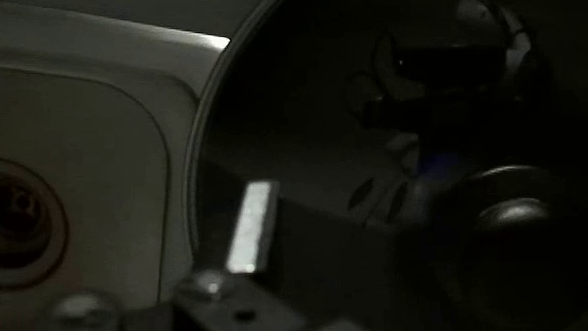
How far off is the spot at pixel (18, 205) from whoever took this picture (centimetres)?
66.8 cm.

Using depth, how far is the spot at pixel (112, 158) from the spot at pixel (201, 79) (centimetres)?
28.0 cm.

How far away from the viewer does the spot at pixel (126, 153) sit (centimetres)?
63.3 cm.

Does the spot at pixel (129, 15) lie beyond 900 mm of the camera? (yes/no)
No.

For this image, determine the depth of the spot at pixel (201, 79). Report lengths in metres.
0.381 m.

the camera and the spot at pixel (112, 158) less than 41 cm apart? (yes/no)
No.

